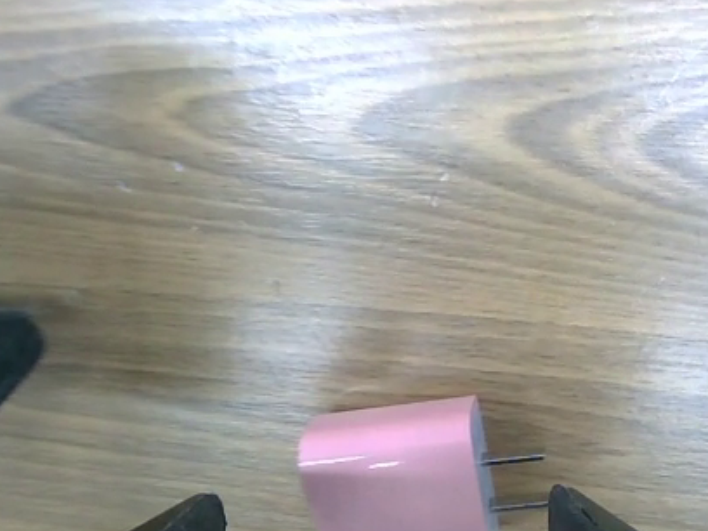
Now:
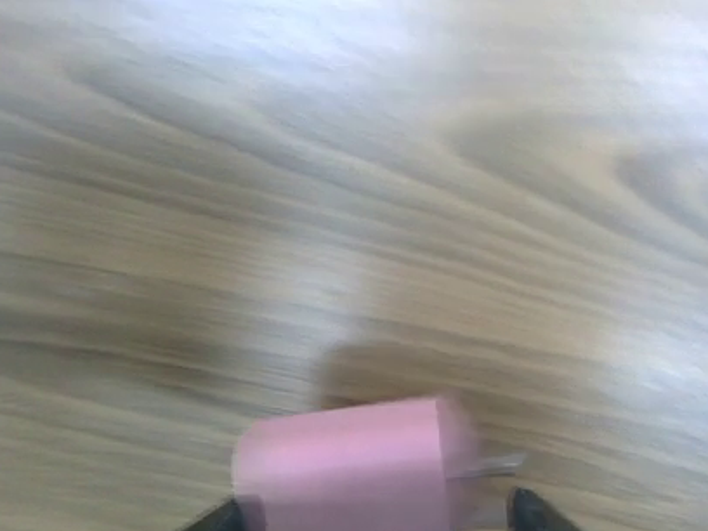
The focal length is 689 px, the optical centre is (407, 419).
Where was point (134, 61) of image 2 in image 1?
[69, 90]
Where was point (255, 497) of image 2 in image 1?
moved
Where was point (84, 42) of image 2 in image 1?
[24, 79]
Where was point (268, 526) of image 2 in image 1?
moved
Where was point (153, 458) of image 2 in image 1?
[126, 462]
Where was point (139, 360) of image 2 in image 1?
[103, 368]
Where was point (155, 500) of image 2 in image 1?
[132, 503]
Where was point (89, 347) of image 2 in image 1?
[57, 361]
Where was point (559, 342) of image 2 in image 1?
[488, 307]
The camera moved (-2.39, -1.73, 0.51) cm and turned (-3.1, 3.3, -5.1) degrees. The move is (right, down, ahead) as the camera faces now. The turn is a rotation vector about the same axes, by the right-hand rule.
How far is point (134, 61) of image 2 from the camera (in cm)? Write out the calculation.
Match in image 1: (69, 90)
Lens distortion: small
Without the rotation = (69, 90) rotated by (3.1, -3.3, 5.1) degrees = (42, -1)
Shift in x = 42 - 134 = -92 px
Pixels from centre = 42 - 407 = -365 px
Depth = (focal length * move right - pixels from centre * move ahead) / shift = (689 * (-2.39) - (-365) * 0.51) / (-92) = (-1646.71 - (-186.15)) / (-92) = -1460.56 / (-92) = 15.9 cm
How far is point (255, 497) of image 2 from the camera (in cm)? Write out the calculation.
Match in image 1: it moved, so can't triangulate
Depth: about 13.9 cm
